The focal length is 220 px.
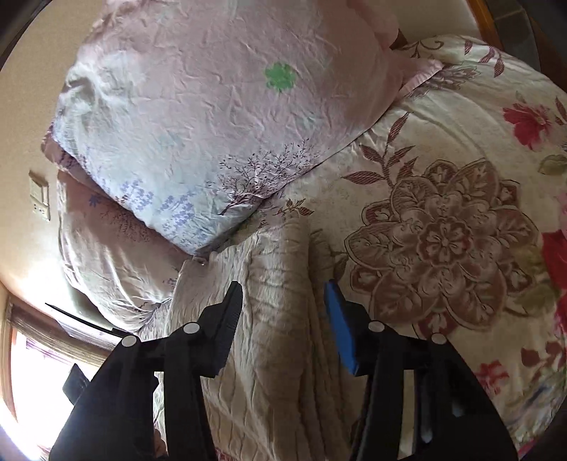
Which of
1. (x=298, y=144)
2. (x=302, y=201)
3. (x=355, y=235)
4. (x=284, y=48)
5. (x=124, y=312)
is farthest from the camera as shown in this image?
(x=124, y=312)

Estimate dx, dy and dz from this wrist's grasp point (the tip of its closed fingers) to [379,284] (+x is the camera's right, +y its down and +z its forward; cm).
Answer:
(6.6, 0.2, 1.1)

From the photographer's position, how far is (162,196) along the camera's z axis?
22.5 centimetres

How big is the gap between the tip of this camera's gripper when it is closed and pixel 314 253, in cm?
6.4

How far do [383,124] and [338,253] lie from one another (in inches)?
5.67

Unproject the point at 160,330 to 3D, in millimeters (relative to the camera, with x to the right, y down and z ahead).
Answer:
(-290, 235, 416)

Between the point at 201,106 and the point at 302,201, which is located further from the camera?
the point at 302,201

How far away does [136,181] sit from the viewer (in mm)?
208

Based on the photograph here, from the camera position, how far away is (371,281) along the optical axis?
146mm

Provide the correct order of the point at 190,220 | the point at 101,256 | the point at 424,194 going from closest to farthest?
the point at 424,194 < the point at 190,220 < the point at 101,256

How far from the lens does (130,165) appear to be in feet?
0.628

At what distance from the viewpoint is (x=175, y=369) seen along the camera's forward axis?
0.054m

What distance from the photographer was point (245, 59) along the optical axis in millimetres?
120

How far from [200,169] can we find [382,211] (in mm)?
169

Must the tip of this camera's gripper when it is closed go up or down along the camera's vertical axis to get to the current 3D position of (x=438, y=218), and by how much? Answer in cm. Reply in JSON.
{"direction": "up", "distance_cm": 4.4}

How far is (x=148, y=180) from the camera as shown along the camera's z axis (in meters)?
0.204

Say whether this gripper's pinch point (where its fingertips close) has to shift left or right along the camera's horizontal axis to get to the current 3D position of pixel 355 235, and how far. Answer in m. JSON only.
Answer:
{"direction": "right", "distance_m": 0.058}

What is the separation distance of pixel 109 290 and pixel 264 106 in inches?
18.81

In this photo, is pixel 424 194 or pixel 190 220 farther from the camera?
pixel 190 220

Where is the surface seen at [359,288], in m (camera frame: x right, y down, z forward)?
(0.056, 0.042, 0.150)

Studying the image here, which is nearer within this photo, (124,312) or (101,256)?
(101,256)

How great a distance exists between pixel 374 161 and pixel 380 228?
0.228 ft

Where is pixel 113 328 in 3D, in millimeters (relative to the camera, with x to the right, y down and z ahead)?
(-895, 518, 799)

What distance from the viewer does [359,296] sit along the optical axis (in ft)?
0.481

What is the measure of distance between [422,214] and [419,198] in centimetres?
1.4

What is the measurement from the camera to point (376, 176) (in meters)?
0.178

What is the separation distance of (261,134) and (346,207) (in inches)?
3.84
